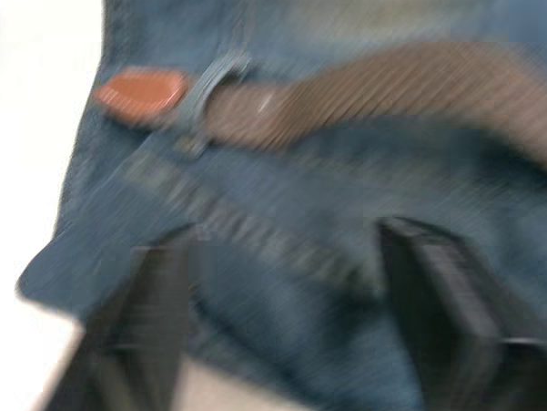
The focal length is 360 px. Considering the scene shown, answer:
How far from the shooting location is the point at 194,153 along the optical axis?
0.15 m

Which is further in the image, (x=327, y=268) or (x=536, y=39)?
(x=536, y=39)

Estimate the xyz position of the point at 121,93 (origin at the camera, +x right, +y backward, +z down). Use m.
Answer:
(-0.068, -0.156, -0.050)

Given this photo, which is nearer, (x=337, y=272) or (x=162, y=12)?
(x=337, y=272)

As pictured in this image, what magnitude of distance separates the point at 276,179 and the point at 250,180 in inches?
0.40

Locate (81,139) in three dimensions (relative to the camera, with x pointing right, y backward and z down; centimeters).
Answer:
(-9.7, -17.7, -3.3)

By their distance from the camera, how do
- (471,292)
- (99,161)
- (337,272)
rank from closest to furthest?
(471,292)
(337,272)
(99,161)

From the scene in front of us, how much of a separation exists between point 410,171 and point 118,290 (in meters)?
0.10

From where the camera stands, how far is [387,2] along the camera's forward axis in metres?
0.19

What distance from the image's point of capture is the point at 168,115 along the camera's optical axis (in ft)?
0.49

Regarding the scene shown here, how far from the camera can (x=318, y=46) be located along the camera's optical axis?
183 millimetres

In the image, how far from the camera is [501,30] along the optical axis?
17.6 centimetres

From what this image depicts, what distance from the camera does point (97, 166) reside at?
0.16 m

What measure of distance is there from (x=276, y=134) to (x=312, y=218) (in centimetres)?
3.6

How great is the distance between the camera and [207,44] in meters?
0.19

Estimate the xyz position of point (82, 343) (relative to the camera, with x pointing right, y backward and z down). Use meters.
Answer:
(-0.034, -0.062, 0.024)

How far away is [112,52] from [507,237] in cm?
20.6

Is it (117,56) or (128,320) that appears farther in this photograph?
(117,56)

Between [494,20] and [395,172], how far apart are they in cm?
11.9

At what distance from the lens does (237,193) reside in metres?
0.14

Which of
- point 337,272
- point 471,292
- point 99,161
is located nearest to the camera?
point 471,292

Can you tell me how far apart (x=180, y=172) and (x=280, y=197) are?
0.137 feet

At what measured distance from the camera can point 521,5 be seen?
7.06 inches
